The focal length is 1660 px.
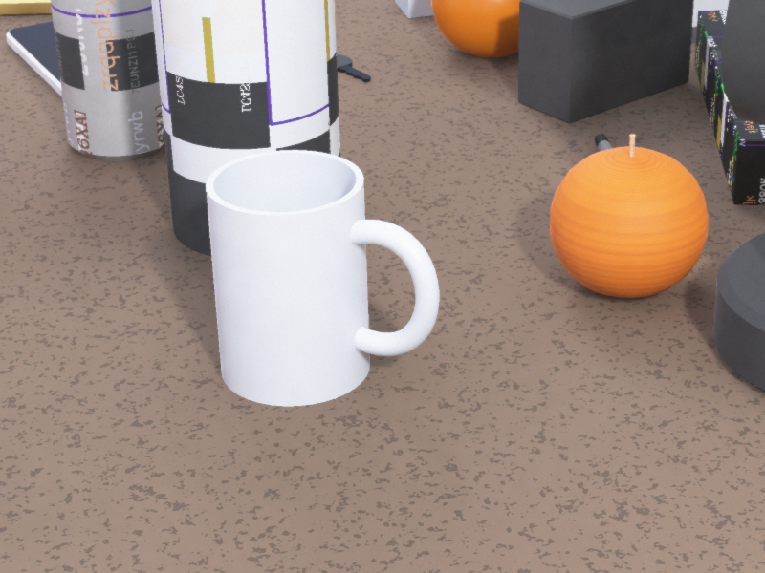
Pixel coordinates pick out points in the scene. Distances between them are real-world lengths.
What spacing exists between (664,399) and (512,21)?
0.394m

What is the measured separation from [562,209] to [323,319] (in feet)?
0.448

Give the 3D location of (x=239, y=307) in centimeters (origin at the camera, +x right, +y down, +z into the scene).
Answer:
(-5.9, 0.9, 68.5)

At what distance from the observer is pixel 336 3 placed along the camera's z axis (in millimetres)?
1171

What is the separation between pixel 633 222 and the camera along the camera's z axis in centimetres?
73.4

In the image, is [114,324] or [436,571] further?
[114,324]

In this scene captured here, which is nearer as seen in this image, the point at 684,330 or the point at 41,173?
the point at 684,330

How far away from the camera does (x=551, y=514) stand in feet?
2.056

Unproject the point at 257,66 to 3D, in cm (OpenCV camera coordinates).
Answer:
(-5.8, -10.3, 77.3)

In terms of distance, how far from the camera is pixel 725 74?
667 mm

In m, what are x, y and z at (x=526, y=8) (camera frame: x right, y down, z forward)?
(0.083, -0.162, 0.961)

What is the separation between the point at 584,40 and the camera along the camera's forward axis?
0.946m

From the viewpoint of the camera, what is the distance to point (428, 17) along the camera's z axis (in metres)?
1.139

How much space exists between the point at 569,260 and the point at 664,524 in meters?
0.173

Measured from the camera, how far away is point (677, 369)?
28.26 inches

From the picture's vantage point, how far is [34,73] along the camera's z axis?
1.062 m

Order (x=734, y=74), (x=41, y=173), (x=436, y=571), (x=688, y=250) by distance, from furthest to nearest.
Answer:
1. (x=41, y=173)
2. (x=688, y=250)
3. (x=734, y=74)
4. (x=436, y=571)

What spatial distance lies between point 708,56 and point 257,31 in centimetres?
32.5

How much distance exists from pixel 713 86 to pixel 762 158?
0.109 meters

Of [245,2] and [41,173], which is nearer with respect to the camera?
[245,2]

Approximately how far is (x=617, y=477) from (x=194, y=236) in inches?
10.90

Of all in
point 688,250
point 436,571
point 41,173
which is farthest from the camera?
point 41,173

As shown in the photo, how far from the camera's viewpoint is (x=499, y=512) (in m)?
0.629
